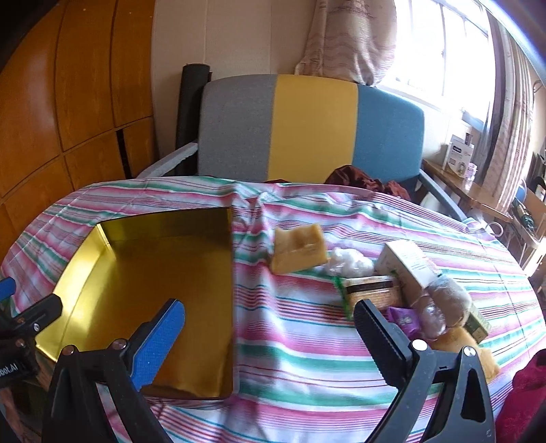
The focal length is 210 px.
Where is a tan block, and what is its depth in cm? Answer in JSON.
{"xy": [298, 249], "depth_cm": 26.7}
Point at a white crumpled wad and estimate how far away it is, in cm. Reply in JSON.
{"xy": [347, 264], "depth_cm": 27.2}
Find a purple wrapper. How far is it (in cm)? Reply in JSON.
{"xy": [405, 320], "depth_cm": 20.1}
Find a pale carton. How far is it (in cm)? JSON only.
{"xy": [407, 264], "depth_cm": 25.1}
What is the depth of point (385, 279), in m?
0.253
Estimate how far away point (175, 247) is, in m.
0.330
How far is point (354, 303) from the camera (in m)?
0.232
